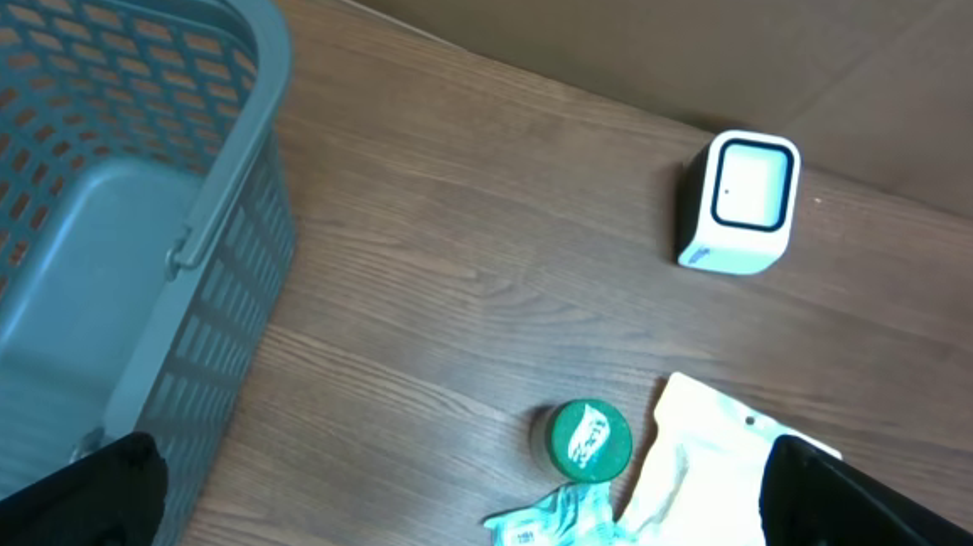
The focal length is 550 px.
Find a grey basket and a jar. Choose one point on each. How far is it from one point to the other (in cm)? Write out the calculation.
Grey basket: at (96, 238), depth ≈ 53.1 cm
Jar: at (580, 433), depth ≈ 43.4 cm
Gap in the image plane ≈ 47.6 cm
Depth gap = 53.1 - 43.4 = 9.7 cm
Distance = sqrt(gap in the image plane^2 + depth gap^2) = sqrt(47.6^2 + 9.7^2) = 48.6 cm
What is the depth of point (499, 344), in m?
0.539
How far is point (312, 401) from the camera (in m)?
0.514
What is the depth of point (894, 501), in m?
0.069
